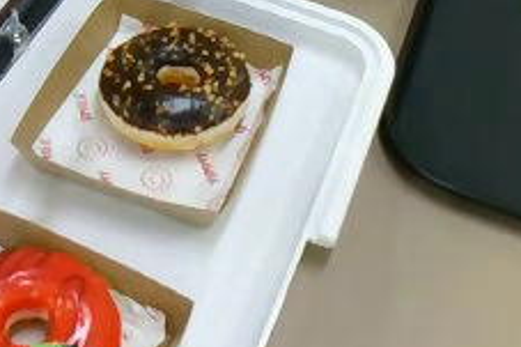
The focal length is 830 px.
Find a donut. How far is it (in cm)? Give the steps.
Location: (175, 81)
Endpoints: (99, 88), (249, 88)
Size in pixels = 249 - 99 = 150 px
True size ≈ 9.2 cm
Distance = focal length × true size / size in pixels = 830 × 9.2 / 150 = 50.9 cm
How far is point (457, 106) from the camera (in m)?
0.57
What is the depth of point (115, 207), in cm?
48.0
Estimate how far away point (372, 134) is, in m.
0.52
